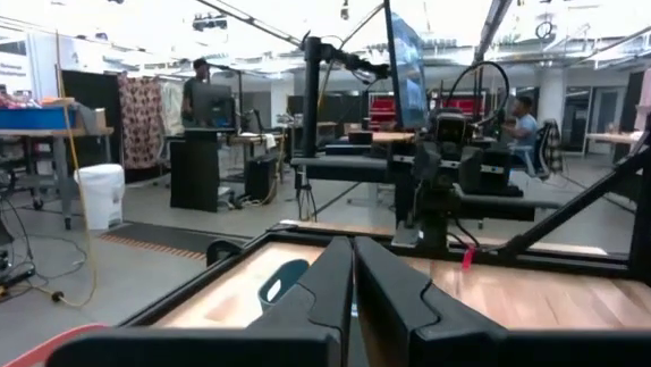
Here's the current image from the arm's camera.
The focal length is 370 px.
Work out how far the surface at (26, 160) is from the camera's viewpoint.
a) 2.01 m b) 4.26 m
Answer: b)
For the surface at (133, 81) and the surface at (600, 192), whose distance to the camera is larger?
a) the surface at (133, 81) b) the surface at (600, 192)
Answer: a)
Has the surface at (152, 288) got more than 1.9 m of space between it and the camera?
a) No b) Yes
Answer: b)
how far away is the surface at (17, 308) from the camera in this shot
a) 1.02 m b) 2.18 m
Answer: b)
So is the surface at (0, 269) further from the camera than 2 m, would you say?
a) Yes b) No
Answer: a)
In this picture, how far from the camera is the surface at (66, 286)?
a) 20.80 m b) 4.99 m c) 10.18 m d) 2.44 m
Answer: d)
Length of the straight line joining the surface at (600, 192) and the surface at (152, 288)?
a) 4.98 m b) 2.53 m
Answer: b)
